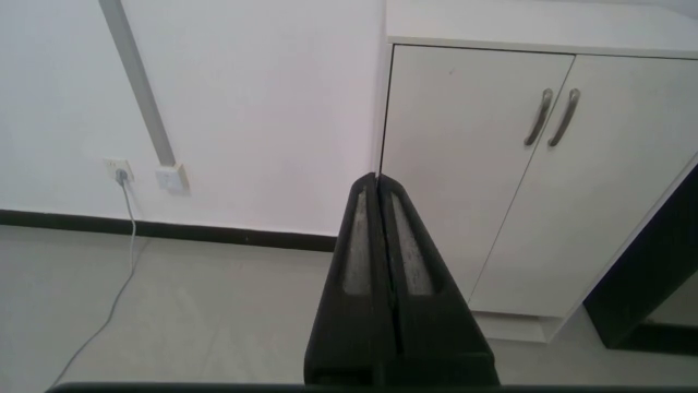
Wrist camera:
the floor at 218,317 depth value: 39 in.
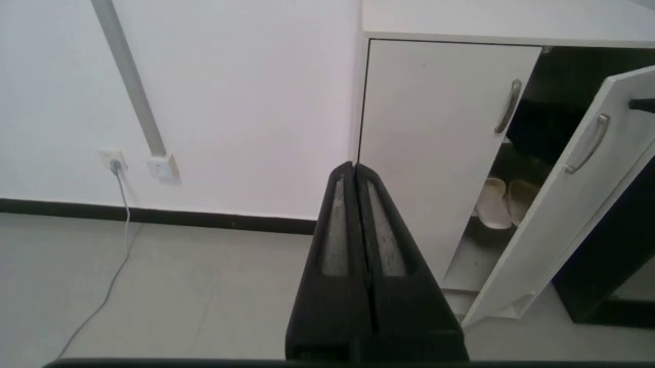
the spot at pixel 591,20 depth value: 20 in.
